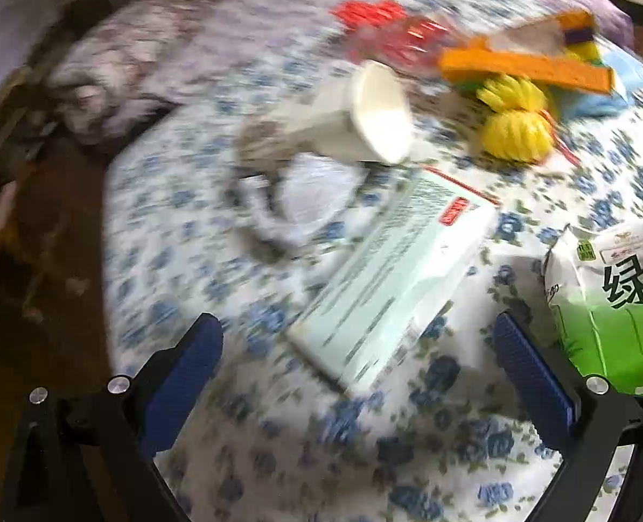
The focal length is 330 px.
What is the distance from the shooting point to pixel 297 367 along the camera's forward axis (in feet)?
0.51

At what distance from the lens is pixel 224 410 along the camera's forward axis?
0.16m

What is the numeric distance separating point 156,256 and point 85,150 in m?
2.03

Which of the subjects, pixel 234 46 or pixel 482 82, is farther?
pixel 234 46

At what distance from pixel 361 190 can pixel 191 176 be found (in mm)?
141

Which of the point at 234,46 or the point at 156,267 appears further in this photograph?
the point at 234,46

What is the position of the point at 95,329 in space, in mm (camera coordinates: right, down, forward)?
(-795, 260, 948)

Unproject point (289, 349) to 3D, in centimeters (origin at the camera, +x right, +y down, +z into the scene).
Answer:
(-1.6, 4.4, 15.9)

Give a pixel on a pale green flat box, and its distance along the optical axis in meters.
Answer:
[397, 286], 0.131 meters

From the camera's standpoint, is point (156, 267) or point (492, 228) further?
point (156, 267)

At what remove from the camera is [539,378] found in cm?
7.1

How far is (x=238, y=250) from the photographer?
0.19 m

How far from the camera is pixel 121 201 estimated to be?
0.27 meters

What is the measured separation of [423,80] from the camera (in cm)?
20.3

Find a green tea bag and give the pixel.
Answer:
[639, 302]

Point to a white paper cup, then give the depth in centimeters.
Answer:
[364,119], 11.8 centimeters

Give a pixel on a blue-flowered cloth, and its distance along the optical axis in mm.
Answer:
[305, 480], 130 mm

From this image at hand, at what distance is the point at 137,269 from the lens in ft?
0.72

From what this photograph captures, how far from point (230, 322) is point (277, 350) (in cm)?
3.4

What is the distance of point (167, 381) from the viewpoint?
76mm

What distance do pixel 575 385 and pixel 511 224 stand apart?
0.10 metres
